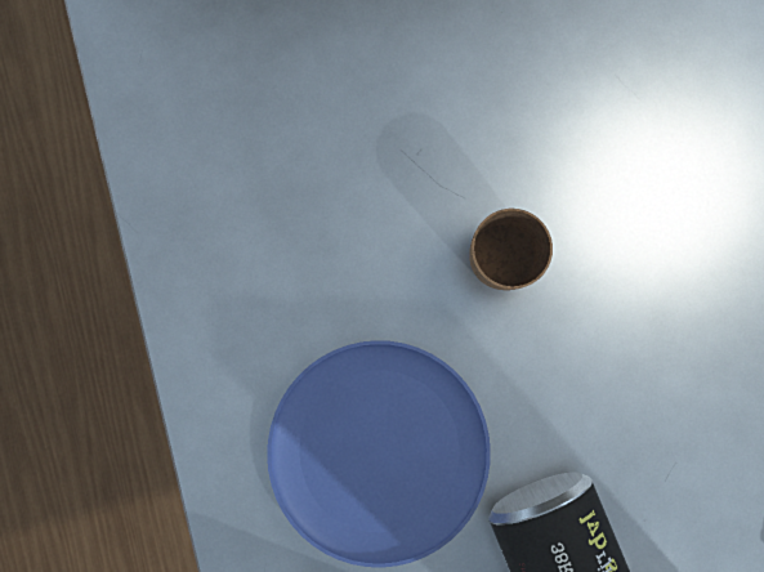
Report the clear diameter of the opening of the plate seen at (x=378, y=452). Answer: 13.6cm
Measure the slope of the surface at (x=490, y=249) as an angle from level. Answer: 0°
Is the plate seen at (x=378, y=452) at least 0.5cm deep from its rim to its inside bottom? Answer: yep
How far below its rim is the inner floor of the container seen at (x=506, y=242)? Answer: 5.0cm
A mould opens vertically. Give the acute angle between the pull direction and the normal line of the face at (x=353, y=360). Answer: 20°
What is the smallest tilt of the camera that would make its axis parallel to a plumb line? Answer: 4°
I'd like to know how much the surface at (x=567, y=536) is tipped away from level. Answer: 7°
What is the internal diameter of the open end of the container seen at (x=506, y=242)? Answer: 4.5cm
